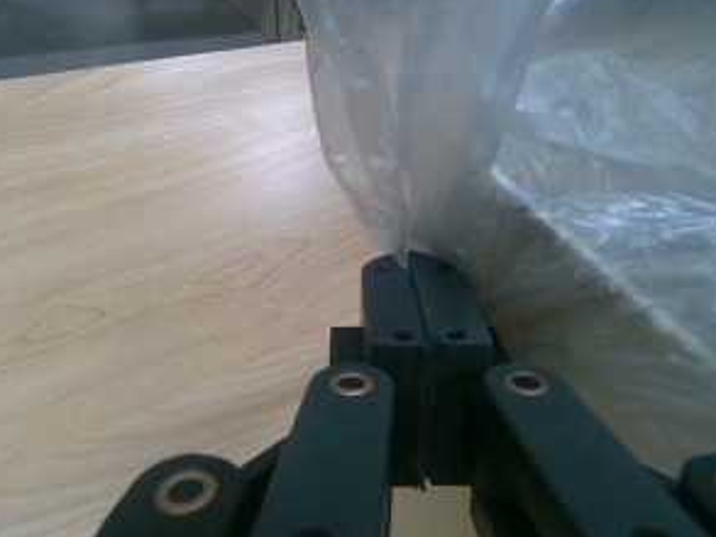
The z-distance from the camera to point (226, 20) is 167.1 cm.
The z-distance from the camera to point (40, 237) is 23.3 cm.
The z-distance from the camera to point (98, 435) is 18.1 cm.
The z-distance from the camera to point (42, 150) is 27.1 cm.
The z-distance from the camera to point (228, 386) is 20.4 cm.
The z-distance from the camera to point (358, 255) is 26.6 cm.
